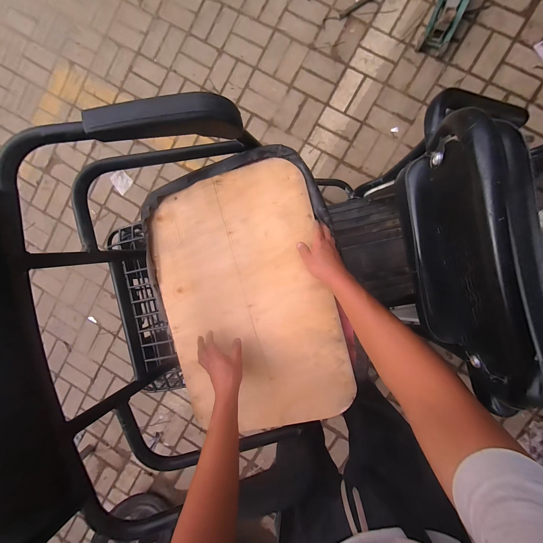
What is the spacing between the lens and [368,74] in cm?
107.1

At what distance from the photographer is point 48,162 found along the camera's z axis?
126.4 cm

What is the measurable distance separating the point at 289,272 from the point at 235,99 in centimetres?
106.3

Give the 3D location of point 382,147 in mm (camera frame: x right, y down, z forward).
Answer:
(525, -583, 1085)

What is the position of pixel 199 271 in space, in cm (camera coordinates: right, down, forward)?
(-18.3, -0.1, 58.1)

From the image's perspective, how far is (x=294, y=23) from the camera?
1085 millimetres

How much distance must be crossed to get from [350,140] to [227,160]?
813 mm

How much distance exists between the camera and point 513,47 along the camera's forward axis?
3.286 feet

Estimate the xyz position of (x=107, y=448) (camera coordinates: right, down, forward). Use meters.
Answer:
(-0.935, 1.008, 1.308)

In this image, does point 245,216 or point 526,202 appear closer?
point 526,202

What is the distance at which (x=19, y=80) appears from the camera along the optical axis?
4.297ft

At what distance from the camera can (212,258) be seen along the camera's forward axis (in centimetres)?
57.3

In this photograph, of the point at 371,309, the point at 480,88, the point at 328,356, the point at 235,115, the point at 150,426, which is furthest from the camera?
the point at 150,426

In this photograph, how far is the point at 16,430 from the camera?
0.39 m

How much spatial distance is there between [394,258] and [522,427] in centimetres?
105.3

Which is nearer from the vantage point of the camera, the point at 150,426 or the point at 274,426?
the point at 274,426

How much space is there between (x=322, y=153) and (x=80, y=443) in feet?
6.76

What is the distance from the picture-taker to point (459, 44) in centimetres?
102.4

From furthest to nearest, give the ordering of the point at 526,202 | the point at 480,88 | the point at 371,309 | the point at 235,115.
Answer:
the point at 480,88 → the point at 235,115 → the point at 371,309 → the point at 526,202

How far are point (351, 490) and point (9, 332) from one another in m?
0.72

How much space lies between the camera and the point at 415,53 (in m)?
1.05

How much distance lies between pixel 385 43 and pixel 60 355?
230.6cm

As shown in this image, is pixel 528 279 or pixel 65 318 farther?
pixel 65 318
